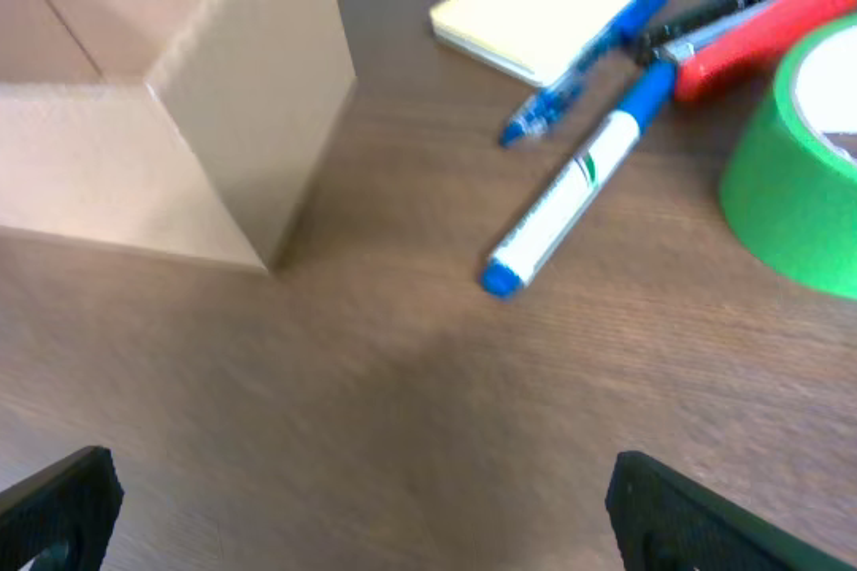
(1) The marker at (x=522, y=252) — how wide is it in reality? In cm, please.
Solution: Around 1.7 cm across.
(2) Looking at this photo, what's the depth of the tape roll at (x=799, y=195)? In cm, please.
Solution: Its depth is about 16.7 cm.
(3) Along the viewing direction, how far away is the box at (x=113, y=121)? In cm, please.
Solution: Depth: 17.1 cm.
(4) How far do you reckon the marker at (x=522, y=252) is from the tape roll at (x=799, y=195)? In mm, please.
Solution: Somewhere around 89 mm.
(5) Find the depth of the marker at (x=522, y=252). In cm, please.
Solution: The depth is 20.0 cm.
